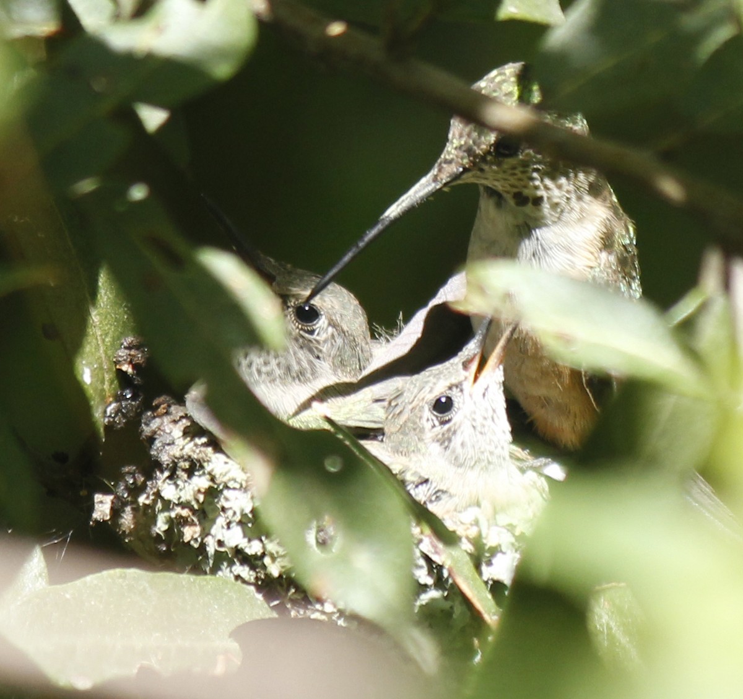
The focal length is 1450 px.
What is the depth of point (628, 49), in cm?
12.8
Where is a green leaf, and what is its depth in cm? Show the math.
Location: (587, 325)
Endpoints: (469, 272), (705, 381)
Size in pixels = sqrt((705 - 469)^2 + (381 - 272)^2) = 260 px
Physical size ≈ 2.0 cm
Depth = focal length * physical size / size in pixels = 1450 * 2.0 / 260 = 11.2 cm
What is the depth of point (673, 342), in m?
0.11
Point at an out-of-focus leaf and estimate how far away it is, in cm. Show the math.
Location: (275, 456)
Endpoints: (108, 189), (408, 631)
Size in pixels = sqrt((408 - 108)^2 + (631 - 189)^2) = 534 px
Physical size ≈ 4.6 cm
Depth = focal length * physical size / size in pixels = 1450 * 4.6 / 534 = 12.5 cm
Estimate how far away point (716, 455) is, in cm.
10.7
